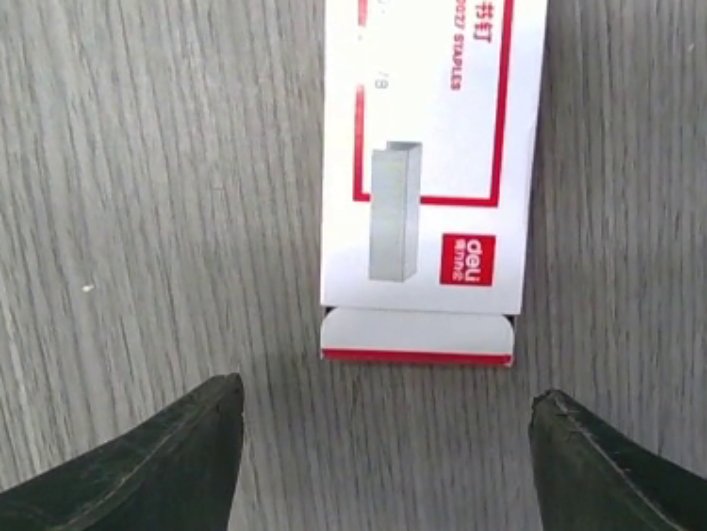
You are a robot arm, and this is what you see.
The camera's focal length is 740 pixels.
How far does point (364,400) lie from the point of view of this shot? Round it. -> The camera sees point (364,400) at a depth of 6 inches.
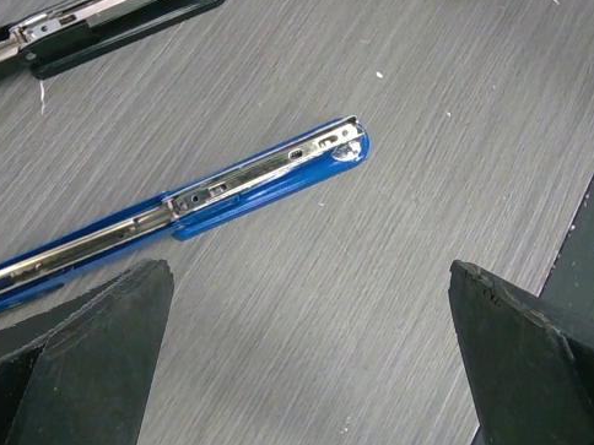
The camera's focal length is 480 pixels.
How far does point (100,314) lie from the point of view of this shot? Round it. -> The camera sees point (100,314) at a depth of 4 inches.
